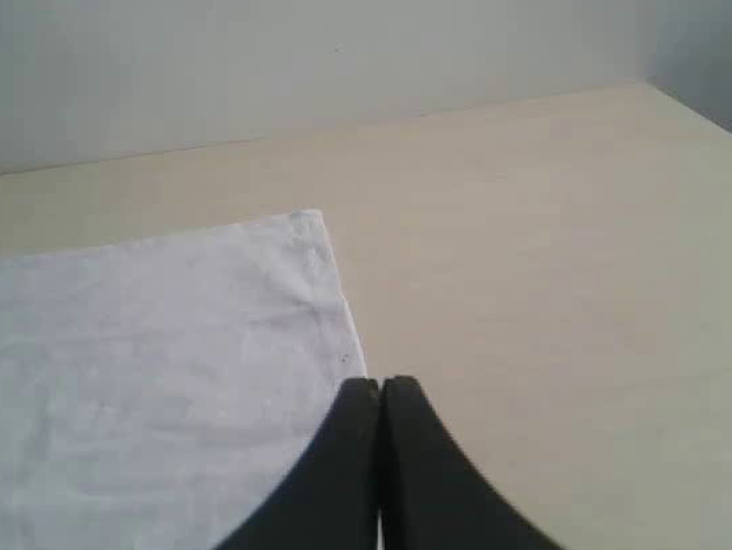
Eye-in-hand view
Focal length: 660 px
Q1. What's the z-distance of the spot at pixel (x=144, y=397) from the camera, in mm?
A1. ~383 millimetres.

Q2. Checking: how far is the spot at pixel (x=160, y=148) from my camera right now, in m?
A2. ~0.661 metres.

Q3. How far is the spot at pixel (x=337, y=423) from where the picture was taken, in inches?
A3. ~3.9 inches.

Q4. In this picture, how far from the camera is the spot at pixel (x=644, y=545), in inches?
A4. ~11.3 inches.

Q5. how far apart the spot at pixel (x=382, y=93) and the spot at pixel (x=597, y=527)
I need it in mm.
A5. ~476 millimetres.

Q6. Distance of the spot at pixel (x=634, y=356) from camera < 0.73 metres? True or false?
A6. True.

